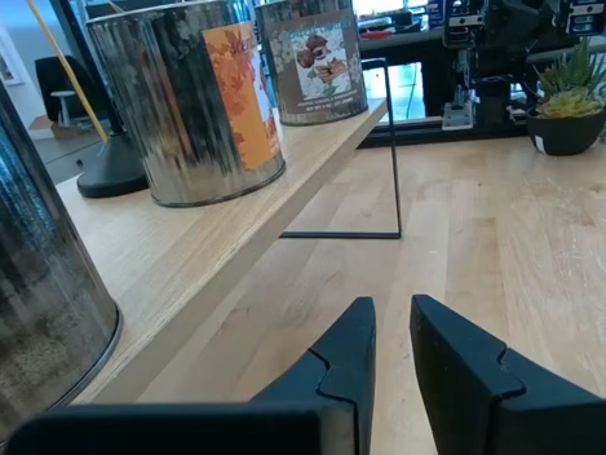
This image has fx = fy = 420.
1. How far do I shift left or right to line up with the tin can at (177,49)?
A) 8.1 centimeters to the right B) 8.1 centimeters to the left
B)
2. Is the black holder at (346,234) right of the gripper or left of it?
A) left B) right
A)
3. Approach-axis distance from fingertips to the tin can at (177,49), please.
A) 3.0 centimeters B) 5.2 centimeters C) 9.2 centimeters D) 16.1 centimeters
C)
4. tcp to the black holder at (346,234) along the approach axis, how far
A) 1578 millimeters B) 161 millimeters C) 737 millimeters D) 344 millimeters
D)
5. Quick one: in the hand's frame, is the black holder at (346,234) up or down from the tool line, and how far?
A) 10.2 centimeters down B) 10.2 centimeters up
A)
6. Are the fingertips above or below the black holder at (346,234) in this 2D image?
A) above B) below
B)
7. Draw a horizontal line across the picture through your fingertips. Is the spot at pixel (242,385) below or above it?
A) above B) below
B)
